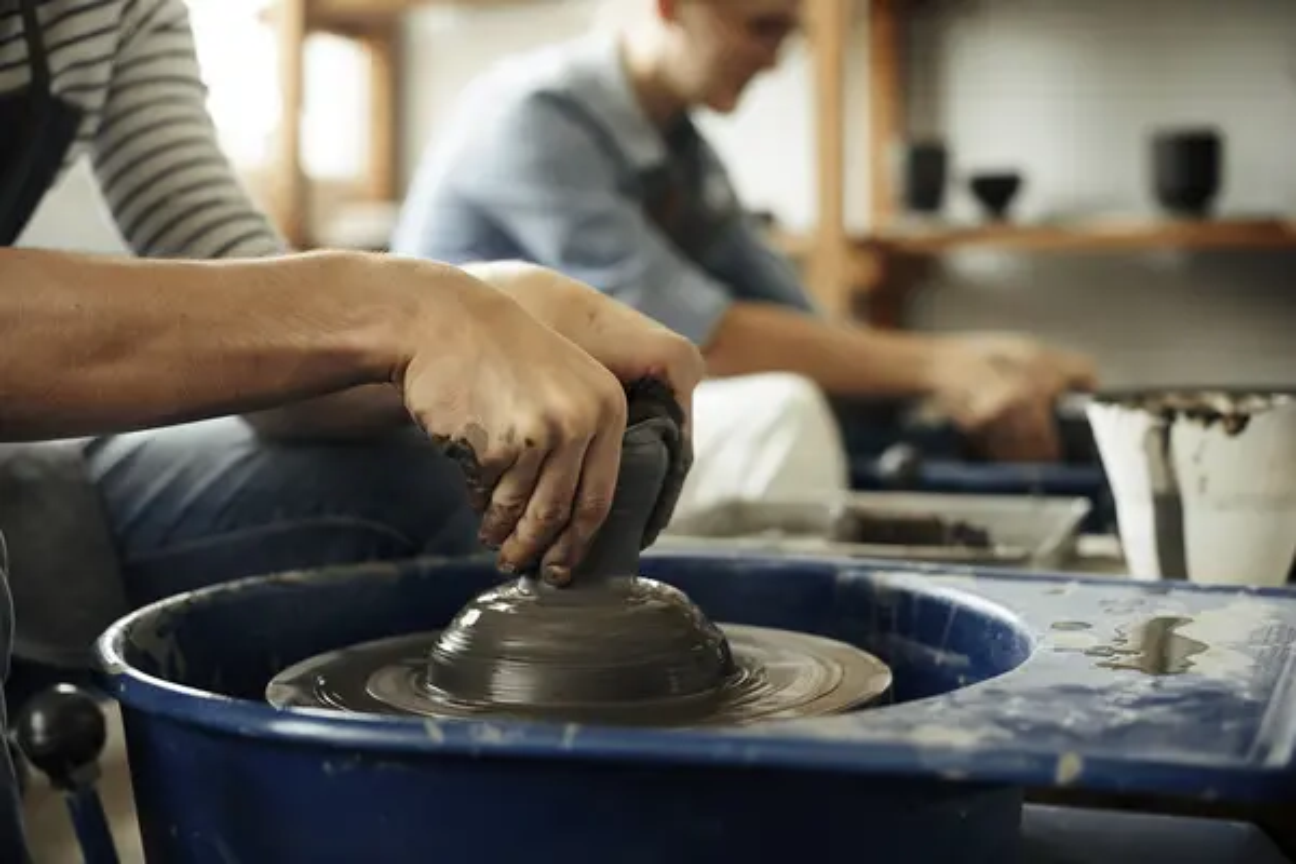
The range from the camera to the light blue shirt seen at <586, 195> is 8.1 ft.
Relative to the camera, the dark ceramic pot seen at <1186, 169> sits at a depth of 10.7 ft.
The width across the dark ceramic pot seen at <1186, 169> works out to 0.4 ft.
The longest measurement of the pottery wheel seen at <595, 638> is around 1.1 ft.
